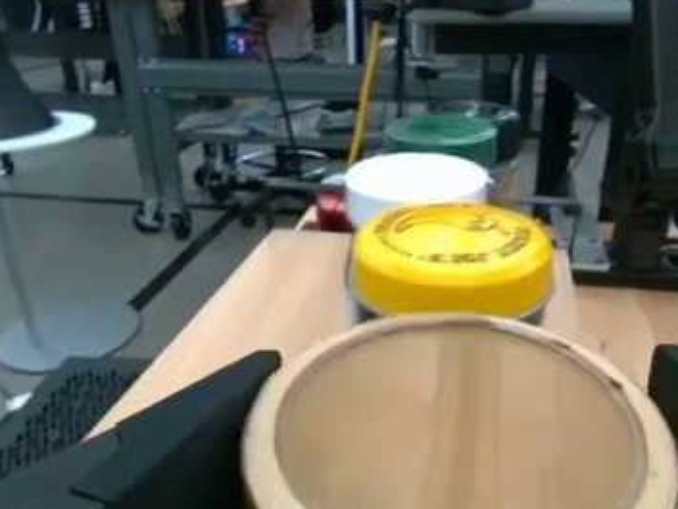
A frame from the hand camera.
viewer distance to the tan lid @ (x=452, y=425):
9 centimetres
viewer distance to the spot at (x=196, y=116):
263 centimetres
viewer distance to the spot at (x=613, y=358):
52 centimetres
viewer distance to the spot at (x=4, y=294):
232 centimetres
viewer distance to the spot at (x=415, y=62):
103 centimetres
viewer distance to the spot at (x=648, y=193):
57 centimetres
